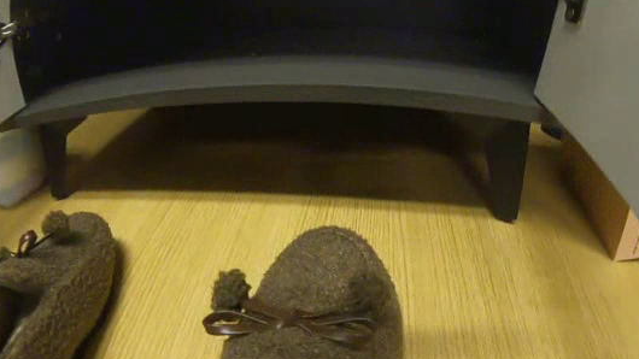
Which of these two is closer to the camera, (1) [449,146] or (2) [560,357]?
(2) [560,357]

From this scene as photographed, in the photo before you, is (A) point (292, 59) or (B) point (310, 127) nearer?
(A) point (292, 59)

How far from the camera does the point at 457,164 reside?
1.325 feet

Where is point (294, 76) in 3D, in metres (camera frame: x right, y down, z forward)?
(-0.020, -0.086, 0.274)

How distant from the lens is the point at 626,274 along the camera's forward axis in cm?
25.8

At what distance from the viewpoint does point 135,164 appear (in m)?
0.423

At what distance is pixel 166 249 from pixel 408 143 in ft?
0.951

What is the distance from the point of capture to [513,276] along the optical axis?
0.868 ft

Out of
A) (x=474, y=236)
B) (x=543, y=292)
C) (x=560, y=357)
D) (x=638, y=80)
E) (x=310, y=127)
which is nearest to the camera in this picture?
(x=638, y=80)

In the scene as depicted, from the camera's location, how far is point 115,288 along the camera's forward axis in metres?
0.260

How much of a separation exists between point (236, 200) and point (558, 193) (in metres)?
0.333

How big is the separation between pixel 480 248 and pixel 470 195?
0.260 ft

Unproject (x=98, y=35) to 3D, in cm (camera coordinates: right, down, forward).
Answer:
(-29.1, -22.8, 41.0)

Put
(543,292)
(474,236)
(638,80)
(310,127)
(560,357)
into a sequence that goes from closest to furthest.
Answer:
1. (638,80)
2. (560,357)
3. (543,292)
4. (474,236)
5. (310,127)

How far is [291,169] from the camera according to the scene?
39.5 cm

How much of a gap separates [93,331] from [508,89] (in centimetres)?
36.2

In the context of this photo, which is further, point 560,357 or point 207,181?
point 207,181

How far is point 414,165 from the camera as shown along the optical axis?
0.401m

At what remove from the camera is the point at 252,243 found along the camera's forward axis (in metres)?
0.301

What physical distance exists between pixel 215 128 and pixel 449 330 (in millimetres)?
388

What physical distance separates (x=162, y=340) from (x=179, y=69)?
253 millimetres

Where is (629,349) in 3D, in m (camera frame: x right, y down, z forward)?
(0.231, 0.133, 0.190)

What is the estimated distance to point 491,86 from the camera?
0.857 feet
